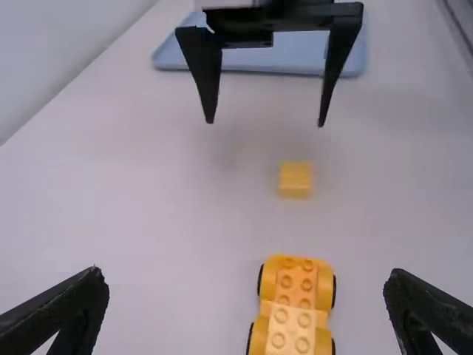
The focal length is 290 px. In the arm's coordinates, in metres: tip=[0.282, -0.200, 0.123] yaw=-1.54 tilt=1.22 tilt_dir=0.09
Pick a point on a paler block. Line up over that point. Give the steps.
Paler block: at (290, 328)
Where the gripper would land: below the picture
Error right in the picture ≈ 0.013 m
Error up in the picture ≈ 0.021 m
Picture right, in the arm's axes = (cos(yaw), sin(yaw)) = (cos(-1.54), sin(-1.54)) = (0.031, -1.000)
Picture up, in the arm's axes = (-sin(yaw), cos(yaw)) = (1.000, 0.031)
Move = error right × picture right + error up × picture up = 0.013 × (0.031, -1.000) + 0.021 × (1.000, 0.031) = (0.021, -0.012) m
New position = tip + move = (0.282, -0.200) + (0.021, -0.012) = (0.303, -0.212) m
Length of the move = √(0.021² + (-0.012)²) = 0.024 m
Lined up already (within 0.02 m)? 0.024 ≥ 0.02, so no
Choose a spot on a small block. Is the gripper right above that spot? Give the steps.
Small block: at (295, 180)
Where the gripper would land: below the picture
Error right in the picture ≈ 0.033 m
Error up in the picture ≈ 0.168 m
Picture right, in the arm's axes = (cos(yaw), sin(yaw)) = (cos(-1.54), sin(-1.54)) = (0.031, -1.000)
Picture up, in the arm's axes = (-sin(yaw), cos(yaw)) = (1.000, 0.031)
Move = error right × picture right + error up × picture up = 0.033 × (0.031, -1.000) + 0.168 × (1.000, 0.031) = (0.169, -0.028) m
New position = tip + move = (0.282, -0.200) + (0.169, -0.028) = (0.451, -0.228) m
Length of the move = √(0.169² + (-0.028)²) = 0.171 m
Lined up (within 0.02 m)? 0.171 ≥ 0.02, so no
